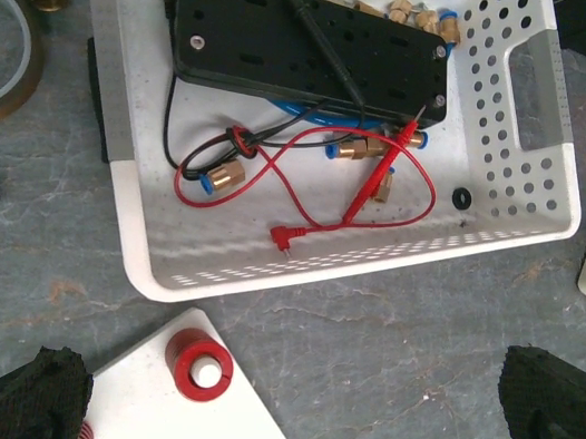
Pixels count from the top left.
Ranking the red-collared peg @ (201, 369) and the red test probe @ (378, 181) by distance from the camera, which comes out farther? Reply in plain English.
That's the red test probe.
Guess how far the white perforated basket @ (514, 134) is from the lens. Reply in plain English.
I'd estimate 13.3 inches.
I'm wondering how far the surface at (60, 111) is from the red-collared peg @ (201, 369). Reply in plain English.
Best guess: 6.9 inches.
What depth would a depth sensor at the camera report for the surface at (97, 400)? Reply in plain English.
The surface at (97, 400) sits about 9.7 inches away.
